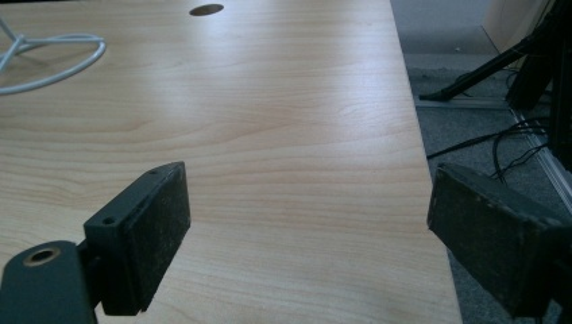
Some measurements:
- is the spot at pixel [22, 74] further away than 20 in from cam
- no
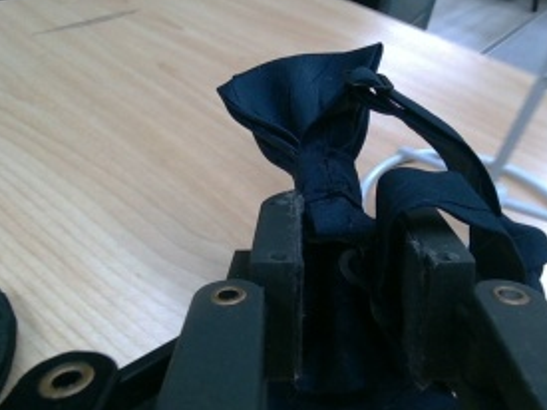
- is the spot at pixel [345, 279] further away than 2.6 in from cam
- yes
